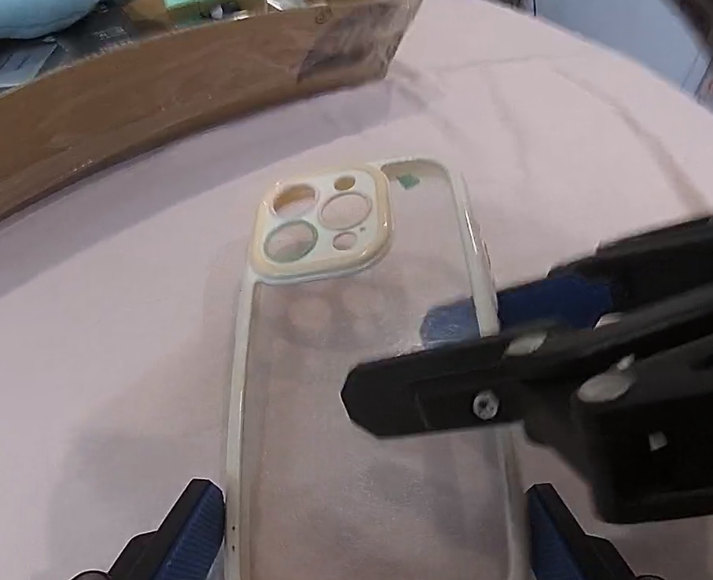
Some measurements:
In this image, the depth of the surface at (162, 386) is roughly 15.8 centimeters.
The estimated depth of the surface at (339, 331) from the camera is 17.5 centimeters.
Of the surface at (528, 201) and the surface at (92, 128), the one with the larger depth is the surface at (528, 201).
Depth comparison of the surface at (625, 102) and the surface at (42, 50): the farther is the surface at (625, 102).
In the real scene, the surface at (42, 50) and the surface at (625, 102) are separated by 48.6 centimeters, point to point.
